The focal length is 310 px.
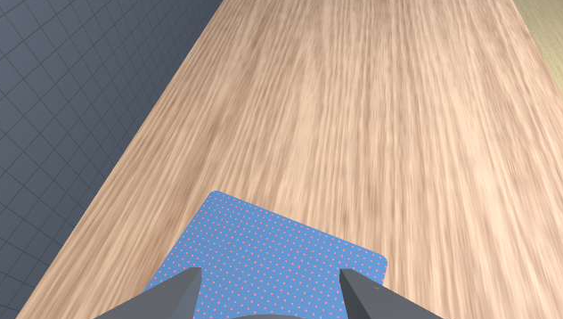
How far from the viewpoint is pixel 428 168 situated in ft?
1.690

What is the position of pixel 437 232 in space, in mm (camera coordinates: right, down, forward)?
(218, 103, 445)

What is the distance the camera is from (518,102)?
0.611 meters

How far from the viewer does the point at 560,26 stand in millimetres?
2106

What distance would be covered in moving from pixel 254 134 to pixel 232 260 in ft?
0.784

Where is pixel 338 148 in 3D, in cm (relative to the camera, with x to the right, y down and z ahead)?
(9.7, -1.8, 54.6)

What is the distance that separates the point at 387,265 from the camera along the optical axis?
41.4 cm

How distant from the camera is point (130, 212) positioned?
1.542 ft

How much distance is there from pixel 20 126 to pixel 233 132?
397mm

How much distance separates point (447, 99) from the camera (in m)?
0.620

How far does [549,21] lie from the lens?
214.4 centimetres

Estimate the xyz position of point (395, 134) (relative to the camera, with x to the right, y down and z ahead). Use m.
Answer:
(0.201, -0.042, 0.564)

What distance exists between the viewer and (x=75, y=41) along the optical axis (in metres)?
0.649

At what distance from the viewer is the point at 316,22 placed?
0.818 m
